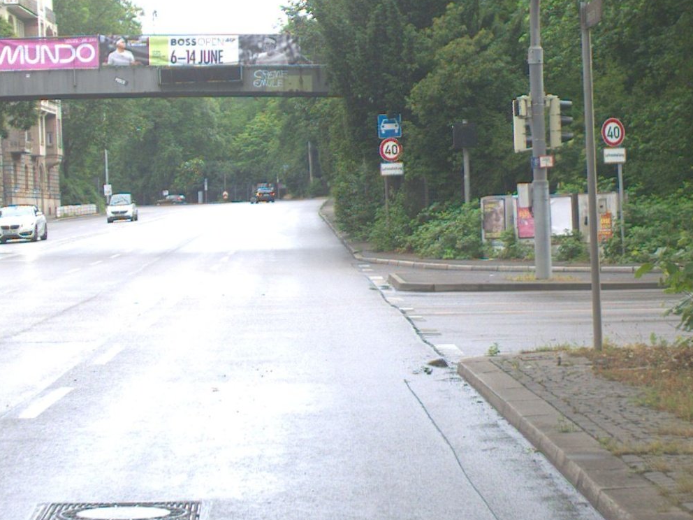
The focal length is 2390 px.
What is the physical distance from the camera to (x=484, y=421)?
16.4 metres

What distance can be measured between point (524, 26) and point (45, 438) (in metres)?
47.7

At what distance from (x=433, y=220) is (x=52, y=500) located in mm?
46910

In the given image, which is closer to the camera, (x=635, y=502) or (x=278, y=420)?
(x=635, y=502)

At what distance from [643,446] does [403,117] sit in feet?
155

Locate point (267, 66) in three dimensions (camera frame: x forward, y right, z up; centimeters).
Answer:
(7141, -235, 575)

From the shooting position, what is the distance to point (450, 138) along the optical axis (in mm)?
58749

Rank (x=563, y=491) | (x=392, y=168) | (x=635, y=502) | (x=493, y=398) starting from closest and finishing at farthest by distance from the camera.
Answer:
(x=635, y=502) → (x=563, y=491) → (x=493, y=398) → (x=392, y=168)

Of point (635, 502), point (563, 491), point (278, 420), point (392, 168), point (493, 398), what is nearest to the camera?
point (635, 502)

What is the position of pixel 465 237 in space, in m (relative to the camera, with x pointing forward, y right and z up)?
(54.56, 2.71, 0.51)

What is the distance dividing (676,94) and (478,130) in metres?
8.04

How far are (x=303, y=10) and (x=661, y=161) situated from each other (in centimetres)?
1692

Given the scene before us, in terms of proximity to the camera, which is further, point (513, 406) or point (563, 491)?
point (513, 406)

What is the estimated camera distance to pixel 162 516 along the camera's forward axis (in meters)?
11.7

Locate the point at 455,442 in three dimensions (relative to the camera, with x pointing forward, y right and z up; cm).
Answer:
(1530, 70, -116)

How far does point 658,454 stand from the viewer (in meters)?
13.0

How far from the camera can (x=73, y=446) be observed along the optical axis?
1515 centimetres

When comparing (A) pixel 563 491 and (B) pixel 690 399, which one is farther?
(B) pixel 690 399

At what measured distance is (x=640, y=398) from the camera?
16678 mm

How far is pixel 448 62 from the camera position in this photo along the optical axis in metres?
59.3

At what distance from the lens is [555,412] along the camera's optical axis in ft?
52.5

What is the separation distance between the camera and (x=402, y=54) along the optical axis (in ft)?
198

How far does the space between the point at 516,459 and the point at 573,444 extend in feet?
1.12
